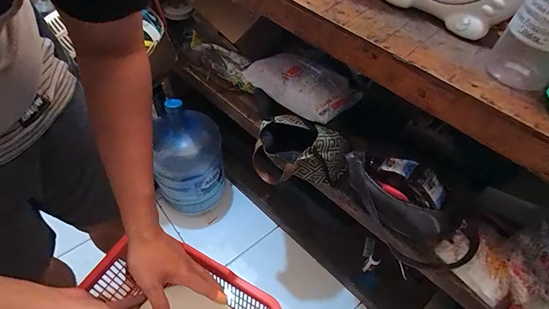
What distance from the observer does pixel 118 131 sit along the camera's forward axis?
0.393 meters

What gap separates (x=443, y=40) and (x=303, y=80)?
38.7 centimetres

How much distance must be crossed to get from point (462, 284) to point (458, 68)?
49.5 centimetres

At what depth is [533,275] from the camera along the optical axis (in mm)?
657

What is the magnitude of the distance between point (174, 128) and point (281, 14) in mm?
594

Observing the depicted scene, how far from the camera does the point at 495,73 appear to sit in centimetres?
47.6

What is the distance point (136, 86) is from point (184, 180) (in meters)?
0.729

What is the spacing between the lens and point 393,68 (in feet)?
1.715

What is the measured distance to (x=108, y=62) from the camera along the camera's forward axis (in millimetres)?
362

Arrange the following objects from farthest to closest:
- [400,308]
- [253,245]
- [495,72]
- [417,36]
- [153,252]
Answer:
[253,245] > [400,308] > [417,36] > [495,72] > [153,252]

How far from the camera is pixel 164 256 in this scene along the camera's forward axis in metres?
0.427

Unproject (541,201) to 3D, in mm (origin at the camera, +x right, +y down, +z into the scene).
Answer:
(615, 108, 735)

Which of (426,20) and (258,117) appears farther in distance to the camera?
(258,117)

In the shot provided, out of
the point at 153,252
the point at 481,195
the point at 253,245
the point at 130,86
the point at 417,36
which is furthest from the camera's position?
the point at 253,245

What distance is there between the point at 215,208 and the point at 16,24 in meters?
1.050

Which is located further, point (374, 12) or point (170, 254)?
point (374, 12)

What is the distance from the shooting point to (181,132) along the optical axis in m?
1.084

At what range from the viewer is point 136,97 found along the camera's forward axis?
38.9cm

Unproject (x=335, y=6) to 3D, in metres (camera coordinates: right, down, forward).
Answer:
(0.112, -0.269, 0.581)

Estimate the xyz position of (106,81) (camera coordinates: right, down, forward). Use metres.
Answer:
(-0.195, -0.085, 0.371)

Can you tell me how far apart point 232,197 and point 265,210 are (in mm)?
156

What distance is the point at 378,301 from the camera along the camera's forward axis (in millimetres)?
1066

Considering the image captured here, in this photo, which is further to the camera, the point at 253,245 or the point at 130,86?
the point at 253,245
